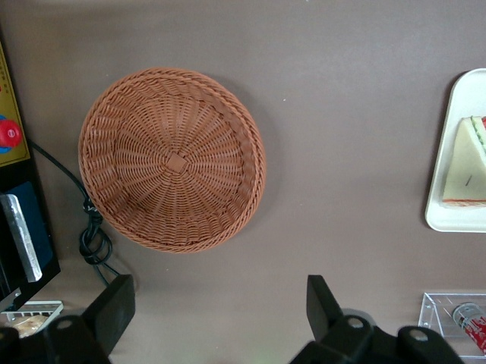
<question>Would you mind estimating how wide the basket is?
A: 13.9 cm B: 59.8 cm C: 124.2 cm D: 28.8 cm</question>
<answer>D</answer>
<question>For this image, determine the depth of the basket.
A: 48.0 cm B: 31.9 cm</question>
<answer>A</answer>
